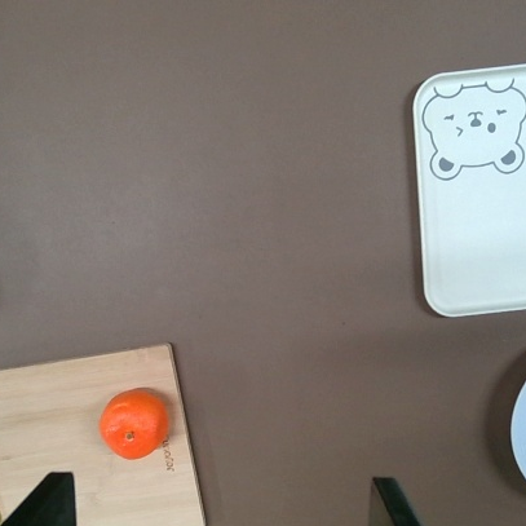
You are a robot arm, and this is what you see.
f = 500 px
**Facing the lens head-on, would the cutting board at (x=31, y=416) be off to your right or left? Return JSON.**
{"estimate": "right"}

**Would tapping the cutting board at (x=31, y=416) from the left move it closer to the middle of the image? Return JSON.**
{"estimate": "yes"}

